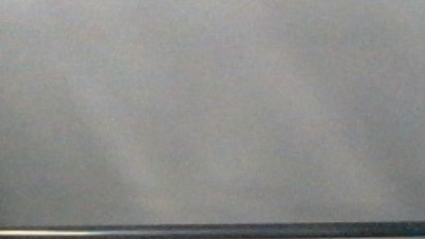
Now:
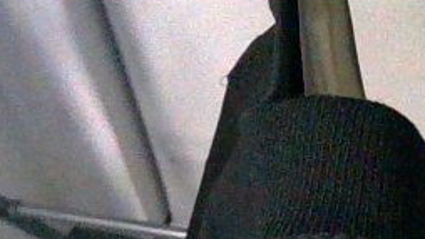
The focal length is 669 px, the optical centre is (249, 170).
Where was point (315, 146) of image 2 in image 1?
moved
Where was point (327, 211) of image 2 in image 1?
out of view
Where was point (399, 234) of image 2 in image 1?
on the gripper
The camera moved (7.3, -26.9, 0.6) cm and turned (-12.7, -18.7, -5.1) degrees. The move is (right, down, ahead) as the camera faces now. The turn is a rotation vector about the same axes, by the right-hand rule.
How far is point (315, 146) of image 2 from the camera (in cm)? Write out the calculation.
Match in image 1: it moved, so can't triangulate
Depth by eye ≈ 7.6 cm
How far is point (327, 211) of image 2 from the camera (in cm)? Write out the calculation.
Match in image 1: out of view, so can't triangulate
Depth by eye ≈ 7.1 cm
